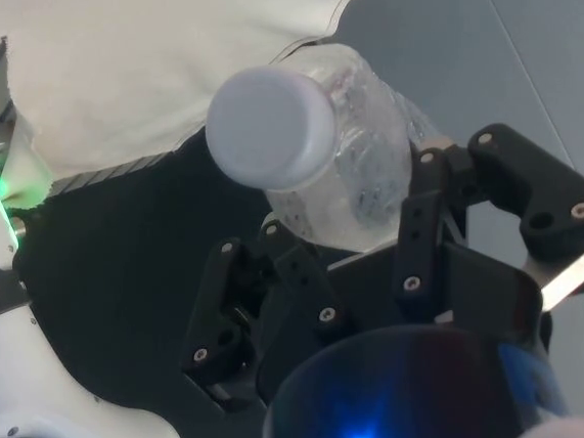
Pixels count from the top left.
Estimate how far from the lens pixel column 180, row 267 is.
approximately 42.0 inches

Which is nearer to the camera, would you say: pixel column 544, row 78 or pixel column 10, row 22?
pixel column 10, row 22

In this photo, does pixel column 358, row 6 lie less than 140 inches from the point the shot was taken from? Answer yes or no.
yes

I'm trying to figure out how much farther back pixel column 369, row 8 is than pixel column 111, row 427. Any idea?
approximately 32.9 inches

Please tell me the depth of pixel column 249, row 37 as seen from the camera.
approximately 26.8 inches

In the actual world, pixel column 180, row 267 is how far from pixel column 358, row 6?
approximately 30.2 inches

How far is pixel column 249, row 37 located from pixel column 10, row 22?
approximately 11.9 inches

